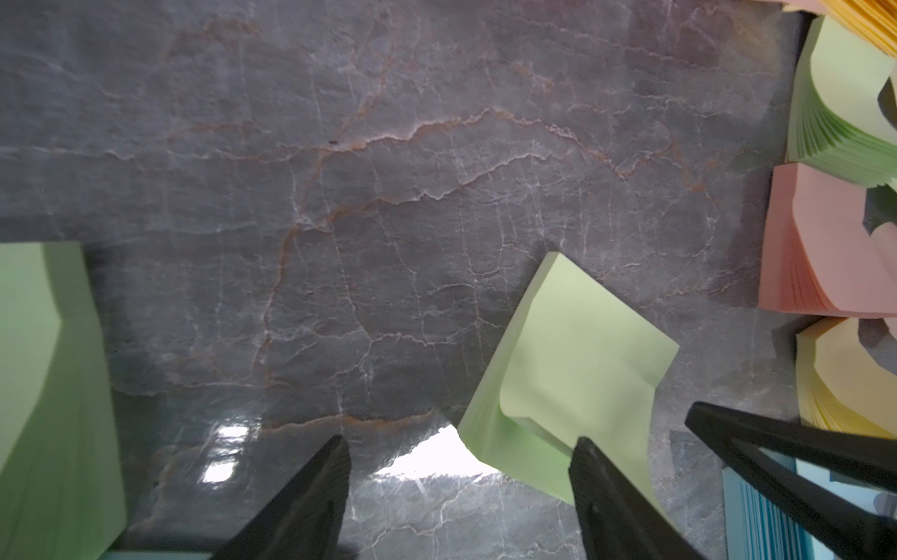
1. Please report the left/right offset of the green page at [580, 360] from the gripper. I need it in cm.
5.0 cm right
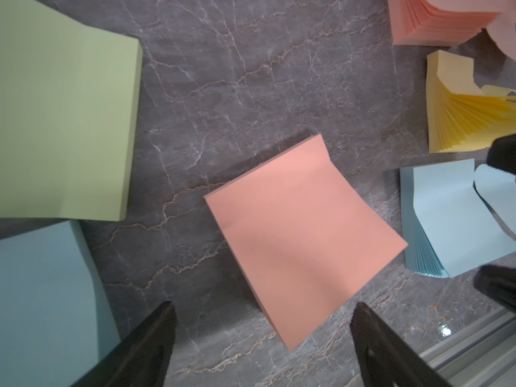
2. Please report the left/right offset of the green page at [44, 75] from the gripper. I need it in cm.
8.3 cm left
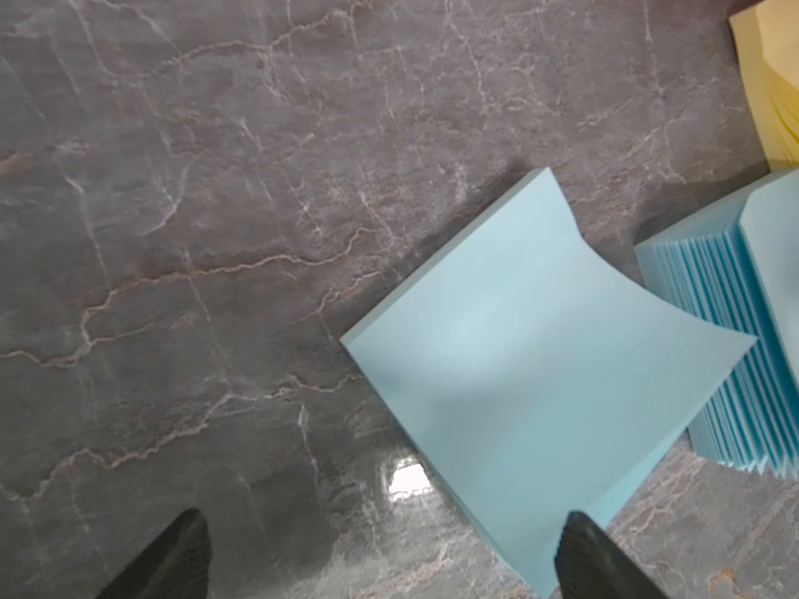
3. Please report the left/right offset of the blue page at [544, 378] from the gripper. I need it in cm.
4.6 cm right
